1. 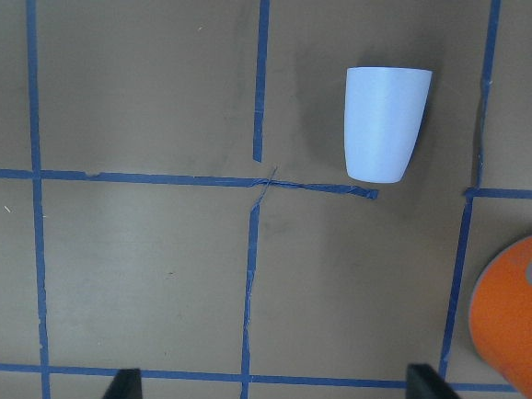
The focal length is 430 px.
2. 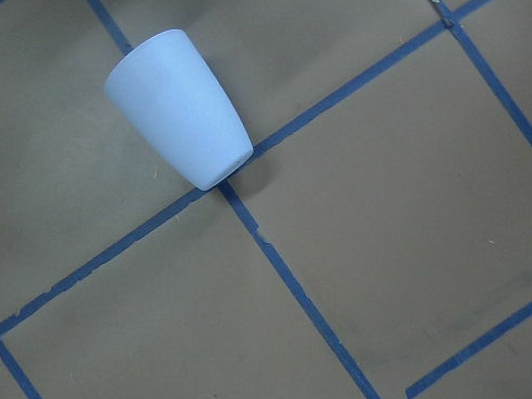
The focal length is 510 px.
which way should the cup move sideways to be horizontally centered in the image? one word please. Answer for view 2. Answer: right
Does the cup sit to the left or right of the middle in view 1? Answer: right
